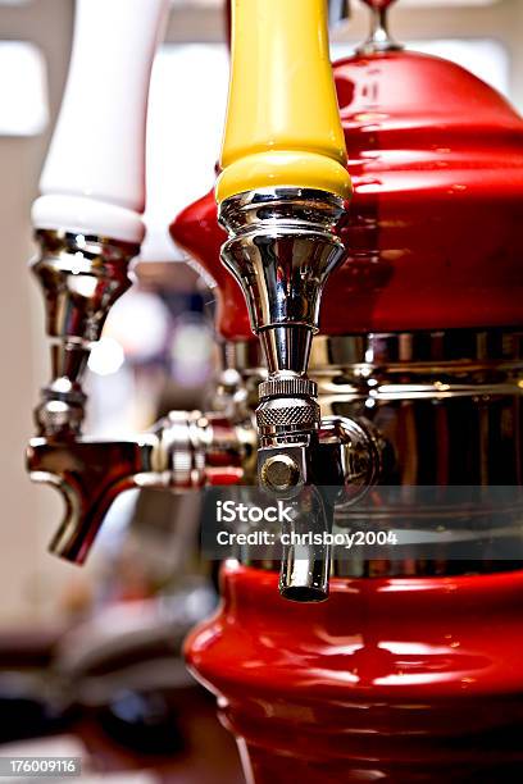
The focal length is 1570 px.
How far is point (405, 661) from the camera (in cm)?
65.2
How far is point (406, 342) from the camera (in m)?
0.667
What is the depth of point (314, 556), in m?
0.599
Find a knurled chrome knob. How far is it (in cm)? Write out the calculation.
Position in the image: (287, 387)
Opposite edges: (259, 388), (317, 386)
Size in the image = √((317 − 259)² + (388 − 386)²) = 58 px
Actual size ≈ 2.2 cm
Depth = focal length × actual size / size in the image = 1570 × 2.2 / 58 = 59.6 cm
